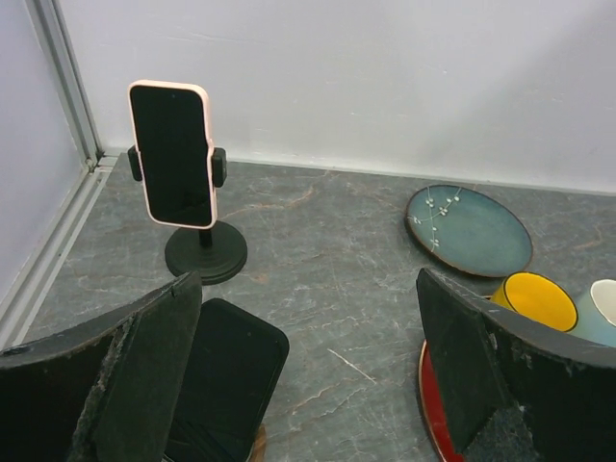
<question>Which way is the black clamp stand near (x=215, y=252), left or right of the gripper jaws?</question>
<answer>Should be left.</answer>
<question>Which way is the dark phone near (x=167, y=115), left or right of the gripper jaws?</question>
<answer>Should be left.</answer>
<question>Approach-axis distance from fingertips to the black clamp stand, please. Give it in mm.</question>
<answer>Still 228 millimetres.</answer>
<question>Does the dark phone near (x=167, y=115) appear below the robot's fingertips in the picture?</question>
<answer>No.</answer>
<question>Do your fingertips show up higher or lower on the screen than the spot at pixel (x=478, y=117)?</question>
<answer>The fingertips are lower in the image.</answer>
